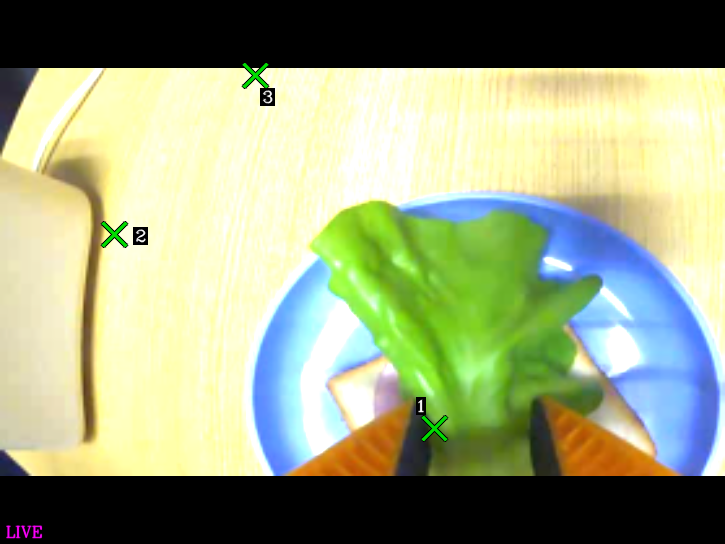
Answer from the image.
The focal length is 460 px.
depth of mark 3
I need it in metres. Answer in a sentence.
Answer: From where the picture was taken, mark 3 is about 0.281 m away.
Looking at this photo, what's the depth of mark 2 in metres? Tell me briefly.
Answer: The camera depth at mark 2 is 0.311 m.
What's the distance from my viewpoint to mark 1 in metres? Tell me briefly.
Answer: Mark 1 is at a depth of 0.140 m.
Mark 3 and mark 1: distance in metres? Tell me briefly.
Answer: Between mark 3 and mark 1, the distance is 0.267 m.
